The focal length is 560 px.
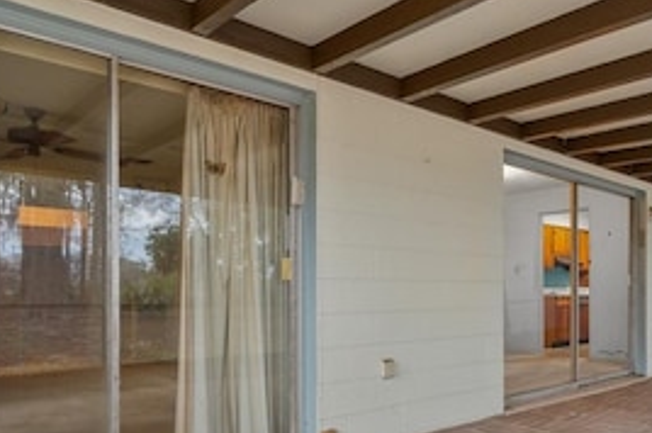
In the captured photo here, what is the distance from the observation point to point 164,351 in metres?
3.23

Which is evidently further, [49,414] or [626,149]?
[626,149]

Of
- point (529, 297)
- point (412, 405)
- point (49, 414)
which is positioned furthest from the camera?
point (529, 297)

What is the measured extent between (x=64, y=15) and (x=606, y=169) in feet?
15.4

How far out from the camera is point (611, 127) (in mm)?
4438

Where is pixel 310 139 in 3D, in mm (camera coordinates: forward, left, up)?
(3673, 23, 429)

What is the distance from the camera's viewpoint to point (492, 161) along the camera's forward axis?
453 cm

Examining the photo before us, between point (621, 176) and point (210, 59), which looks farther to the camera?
point (621, 176)

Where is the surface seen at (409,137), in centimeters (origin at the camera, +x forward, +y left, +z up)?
(406, -64, 53)

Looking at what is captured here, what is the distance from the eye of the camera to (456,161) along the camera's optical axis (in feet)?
14.1

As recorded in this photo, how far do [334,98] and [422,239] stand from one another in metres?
1.07

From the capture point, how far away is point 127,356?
3122mm

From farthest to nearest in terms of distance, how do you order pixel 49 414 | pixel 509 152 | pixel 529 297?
pixel 529 297 > pixel 509 152 > pixel 49 414

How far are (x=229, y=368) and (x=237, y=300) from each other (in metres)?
0.39

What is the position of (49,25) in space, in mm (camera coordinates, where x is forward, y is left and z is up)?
(3093, 1093, 777)

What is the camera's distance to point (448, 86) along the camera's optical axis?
3.64 metres

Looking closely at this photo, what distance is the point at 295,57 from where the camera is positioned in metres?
3.64

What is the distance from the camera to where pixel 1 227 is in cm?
298

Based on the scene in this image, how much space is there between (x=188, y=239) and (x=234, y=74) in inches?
37.2

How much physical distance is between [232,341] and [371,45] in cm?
180

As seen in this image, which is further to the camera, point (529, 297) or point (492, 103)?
point (529, 297)

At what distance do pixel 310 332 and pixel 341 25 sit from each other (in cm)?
173

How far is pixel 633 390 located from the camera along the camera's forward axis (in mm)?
4847
